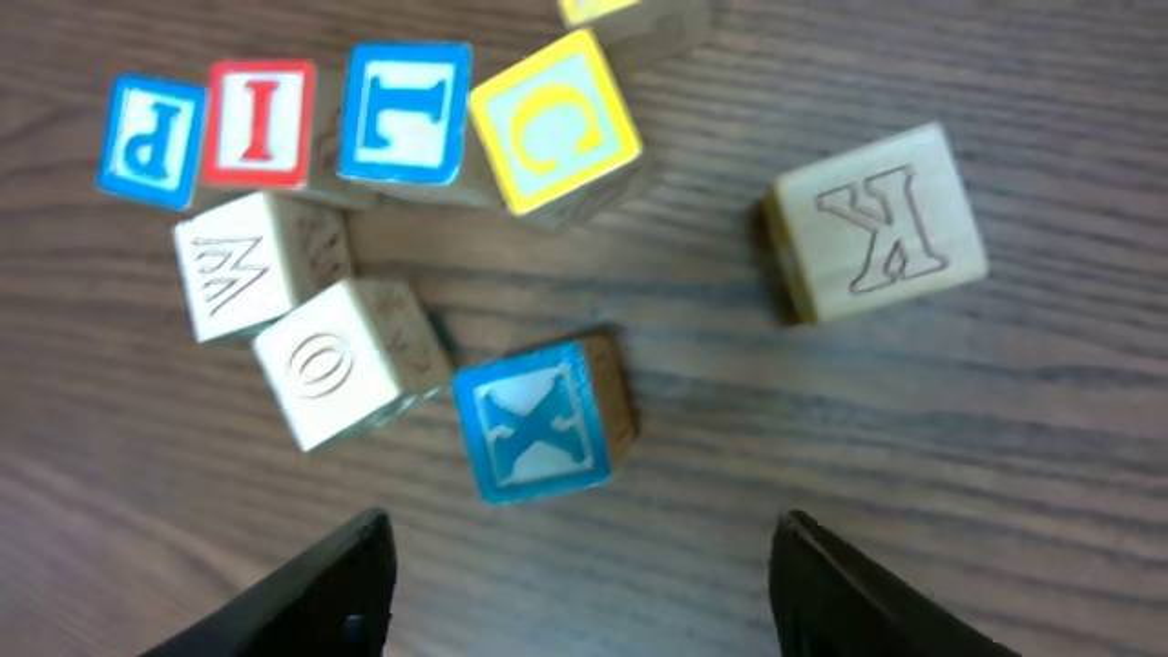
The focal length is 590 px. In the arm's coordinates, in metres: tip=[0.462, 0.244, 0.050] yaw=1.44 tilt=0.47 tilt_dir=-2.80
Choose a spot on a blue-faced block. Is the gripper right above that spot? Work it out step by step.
Blue-faced block: at (550, 429)
Where the gripper would land: (628, 461)
Error right in the picture ~ -0.012 m
Error up in the picture ~ 0.014 m
Picture right, in the arm's axes = (cos(yaw), sin(yaw)) = (cos(1.44), sin(1.44)) = (0.130, 0.991)
Picture up, in the arm's axes = (-sin(yaw), cos(yaw)) = (-0.991, 0.130)
Move = error right * picture right + error up * picture up = -0.012 * (0.130, 0.991) + 0.014 * (-0.991, 0.130) = (-0.015, -0.010) m
Goal = tip + move = (0.462, 0.244) + (-0.015, -0.010) = (0.447, 0.234) m
Distance to move = sqrt((-0.015)**2 + (-0.010)**2) = 0.018 m
Lined up (within 0.02 m)? 0.018 < 0.02, so yes
